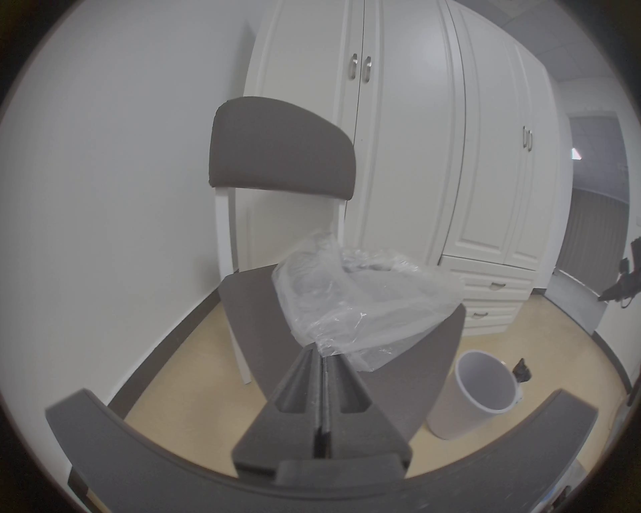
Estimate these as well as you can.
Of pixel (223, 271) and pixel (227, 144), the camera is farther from pixel (223, 271).
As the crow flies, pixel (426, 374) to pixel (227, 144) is 436 millimeters.
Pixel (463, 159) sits 450 millimeters from the camera.
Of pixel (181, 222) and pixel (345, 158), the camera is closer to pixel (345, 158).
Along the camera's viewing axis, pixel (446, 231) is 552 millimeters out.
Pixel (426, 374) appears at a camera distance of 146 millimeters.
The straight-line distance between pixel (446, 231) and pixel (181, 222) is 1014 millimeters.
